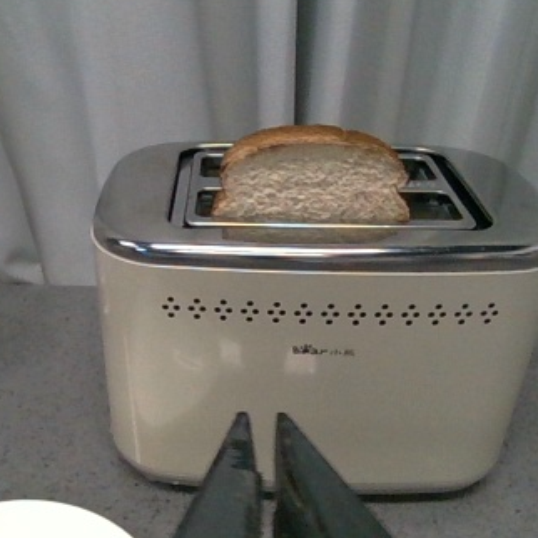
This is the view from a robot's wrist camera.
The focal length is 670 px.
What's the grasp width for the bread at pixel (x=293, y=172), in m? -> 0.049
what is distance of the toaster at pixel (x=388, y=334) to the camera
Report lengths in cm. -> 34.1
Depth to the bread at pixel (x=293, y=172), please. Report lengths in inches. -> 13.4
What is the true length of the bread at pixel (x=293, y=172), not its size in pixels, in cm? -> 9.4
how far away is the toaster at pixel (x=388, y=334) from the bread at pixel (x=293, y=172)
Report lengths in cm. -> 9.6
